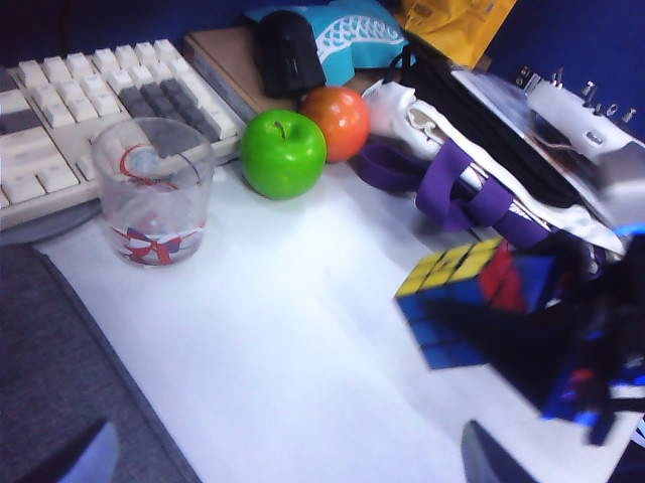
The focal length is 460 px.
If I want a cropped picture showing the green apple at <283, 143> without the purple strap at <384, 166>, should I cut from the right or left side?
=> right
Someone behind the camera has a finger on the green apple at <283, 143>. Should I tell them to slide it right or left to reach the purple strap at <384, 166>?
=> right
